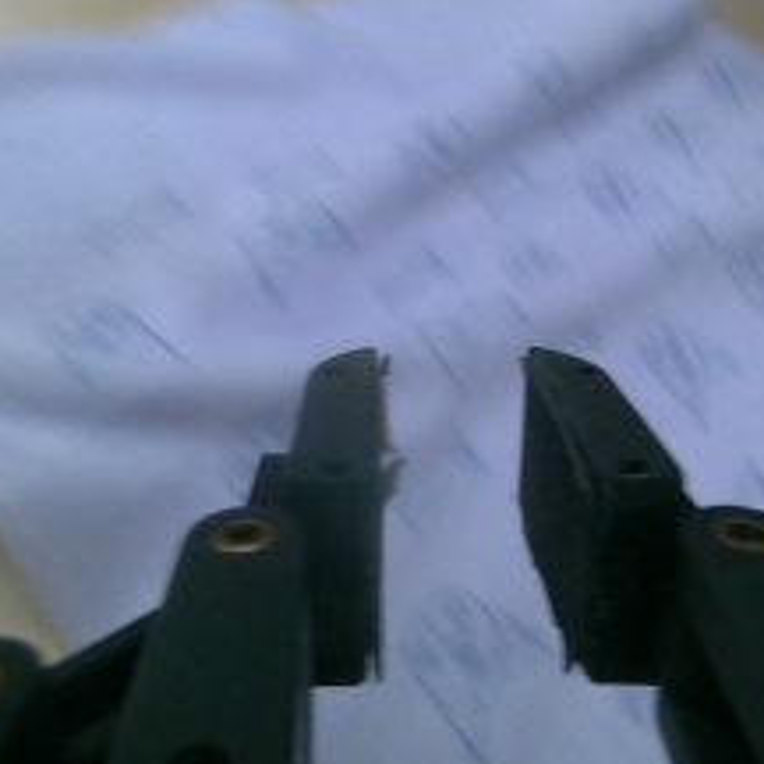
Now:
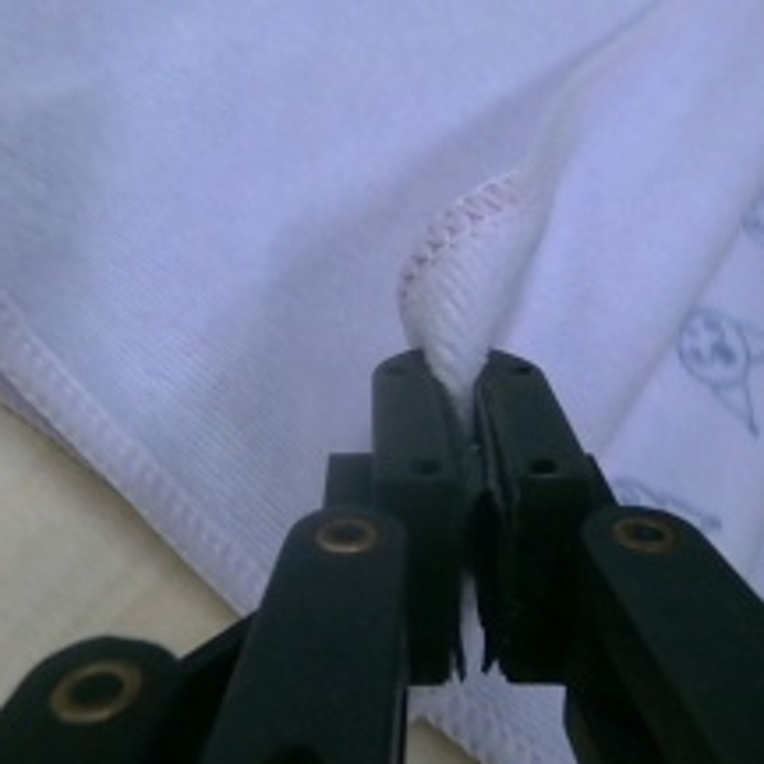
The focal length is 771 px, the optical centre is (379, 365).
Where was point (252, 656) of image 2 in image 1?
on the gripper
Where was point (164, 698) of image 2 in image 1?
on the gripper
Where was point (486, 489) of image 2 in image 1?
on the gripper
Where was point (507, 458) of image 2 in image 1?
on the gripper
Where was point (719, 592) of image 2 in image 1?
on the gripper
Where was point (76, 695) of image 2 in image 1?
on the gripper
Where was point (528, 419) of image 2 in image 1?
on the gripper
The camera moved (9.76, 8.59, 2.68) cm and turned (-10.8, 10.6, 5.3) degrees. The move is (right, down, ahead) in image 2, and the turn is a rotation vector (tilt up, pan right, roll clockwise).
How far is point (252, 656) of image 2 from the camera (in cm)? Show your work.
Same point in image 1: it moves with the camera, so can't triangulate
Estimated depth ≈ 5.6 cm
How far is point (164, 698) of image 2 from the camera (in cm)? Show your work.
Same point in image 1: it moves with the camera, so can't triangulate
Estimated depth ≈ 5.5 cm
